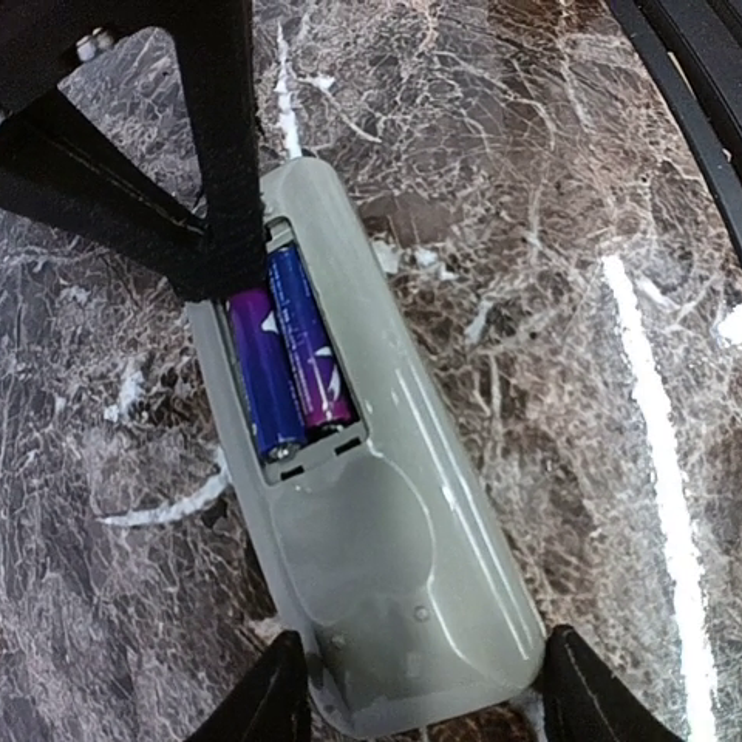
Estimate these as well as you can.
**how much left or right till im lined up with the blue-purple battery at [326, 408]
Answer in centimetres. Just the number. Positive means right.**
-1.9

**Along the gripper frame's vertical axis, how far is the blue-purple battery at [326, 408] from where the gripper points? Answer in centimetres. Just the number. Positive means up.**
4.0

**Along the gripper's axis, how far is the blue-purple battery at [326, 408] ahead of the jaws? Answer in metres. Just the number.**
0.026

